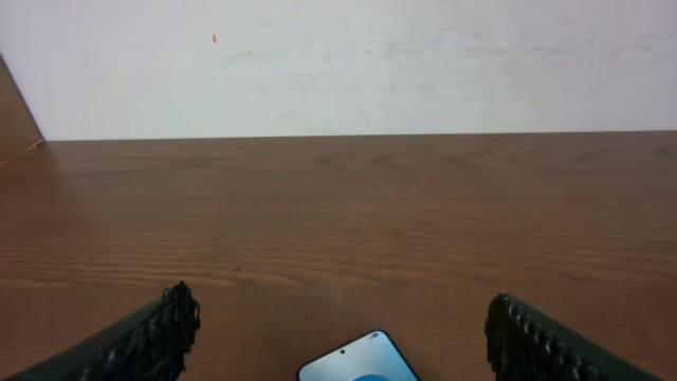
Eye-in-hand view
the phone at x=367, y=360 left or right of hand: right
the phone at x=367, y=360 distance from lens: 25 cm
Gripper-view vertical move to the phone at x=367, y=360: down
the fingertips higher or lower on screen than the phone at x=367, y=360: higher
